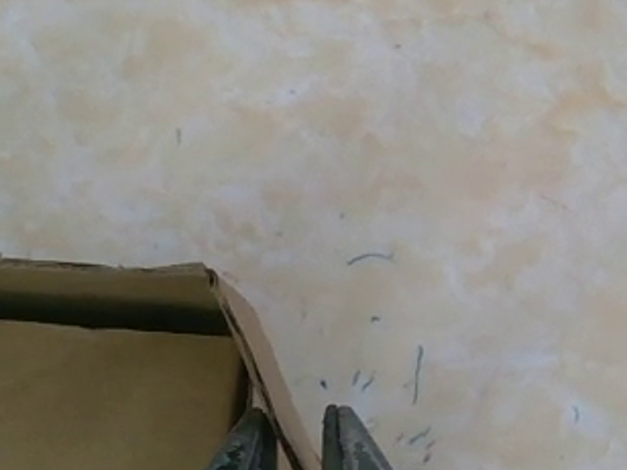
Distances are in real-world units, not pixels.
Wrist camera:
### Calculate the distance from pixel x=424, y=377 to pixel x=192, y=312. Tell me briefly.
0.192 meters

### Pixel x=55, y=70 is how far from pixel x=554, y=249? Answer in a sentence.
My estimate is 0.244 meters.

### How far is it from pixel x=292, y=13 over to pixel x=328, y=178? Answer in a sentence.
It's about 0.090 meters.

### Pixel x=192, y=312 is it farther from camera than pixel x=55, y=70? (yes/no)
No

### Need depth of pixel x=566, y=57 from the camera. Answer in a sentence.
The camera is 0.420 meters from pixel x=566, y=57.

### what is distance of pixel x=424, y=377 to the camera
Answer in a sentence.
I'd say 0.361 meters.

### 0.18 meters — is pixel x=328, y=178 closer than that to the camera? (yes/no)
No

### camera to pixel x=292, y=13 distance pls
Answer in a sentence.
Its depth is about 0.433 meters.

